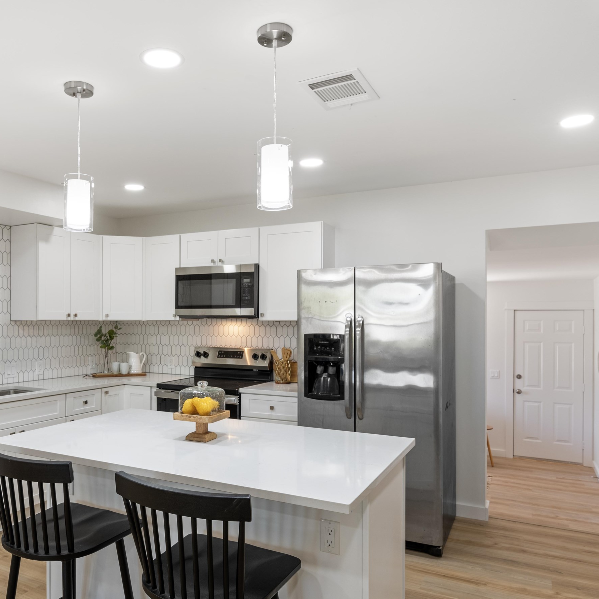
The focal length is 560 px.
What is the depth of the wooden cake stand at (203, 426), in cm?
245.3
